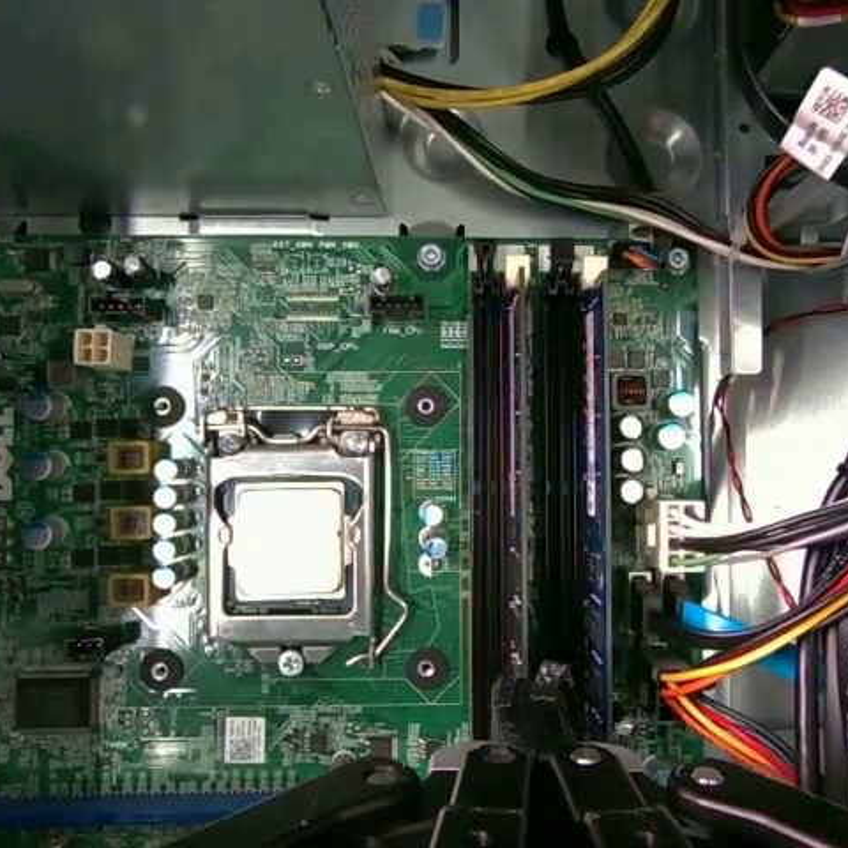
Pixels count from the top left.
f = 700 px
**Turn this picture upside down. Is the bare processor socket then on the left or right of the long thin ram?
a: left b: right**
b

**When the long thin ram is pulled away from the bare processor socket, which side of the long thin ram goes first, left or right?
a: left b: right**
b

